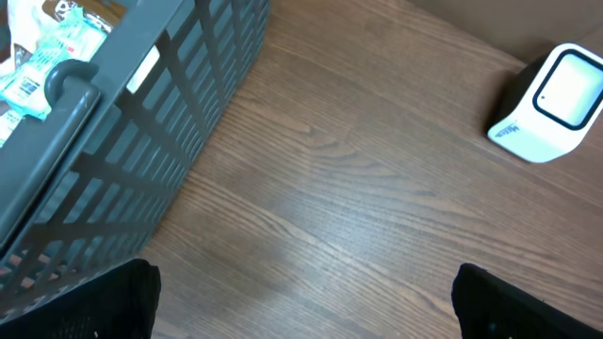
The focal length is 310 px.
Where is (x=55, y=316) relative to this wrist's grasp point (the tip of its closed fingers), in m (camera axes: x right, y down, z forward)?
(-0.048, -0.004, -0.035)

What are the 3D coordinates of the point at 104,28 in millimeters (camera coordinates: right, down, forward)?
(-210, -150, 321)

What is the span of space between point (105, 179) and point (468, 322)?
0.602ft

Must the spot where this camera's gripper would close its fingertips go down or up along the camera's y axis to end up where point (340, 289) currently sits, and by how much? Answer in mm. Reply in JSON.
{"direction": "down", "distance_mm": 111}

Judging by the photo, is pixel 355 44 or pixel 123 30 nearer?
pixel 123 30

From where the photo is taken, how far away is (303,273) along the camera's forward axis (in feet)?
1.209

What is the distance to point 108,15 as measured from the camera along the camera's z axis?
13.05 inches

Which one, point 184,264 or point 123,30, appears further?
point 184,264

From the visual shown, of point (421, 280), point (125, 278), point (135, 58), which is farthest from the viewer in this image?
point (421, 280)

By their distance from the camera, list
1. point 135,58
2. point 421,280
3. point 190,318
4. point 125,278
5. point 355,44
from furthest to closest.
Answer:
point 355,44 → point 421,280 → point 190,318 → point 135,58 → point 125,278

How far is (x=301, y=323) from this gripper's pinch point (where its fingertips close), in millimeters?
299

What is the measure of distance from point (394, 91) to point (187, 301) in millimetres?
378

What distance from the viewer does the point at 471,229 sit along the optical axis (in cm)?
40.2

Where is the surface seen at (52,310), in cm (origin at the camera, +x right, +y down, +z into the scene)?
(-5.1, 2.9, 6.2)

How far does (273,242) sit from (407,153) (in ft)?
0.697

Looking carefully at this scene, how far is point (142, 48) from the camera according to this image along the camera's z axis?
0.114 m

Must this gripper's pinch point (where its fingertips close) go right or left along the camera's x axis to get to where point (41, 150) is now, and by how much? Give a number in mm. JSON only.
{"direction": "left", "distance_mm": 84}

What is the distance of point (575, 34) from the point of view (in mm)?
395

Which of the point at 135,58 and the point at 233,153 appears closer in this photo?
the point at 135,58

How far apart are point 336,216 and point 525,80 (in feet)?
0.996

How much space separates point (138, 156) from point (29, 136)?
9.9 centimetres

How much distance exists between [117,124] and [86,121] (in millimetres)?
47

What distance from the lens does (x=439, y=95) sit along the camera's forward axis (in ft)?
1.434

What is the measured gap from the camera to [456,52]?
0.455 meters

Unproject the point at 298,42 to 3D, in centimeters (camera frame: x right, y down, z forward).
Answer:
(-0.6, -17.9, 43.0)

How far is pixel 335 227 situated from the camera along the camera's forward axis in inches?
15.10

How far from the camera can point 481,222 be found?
40.5 centimetres
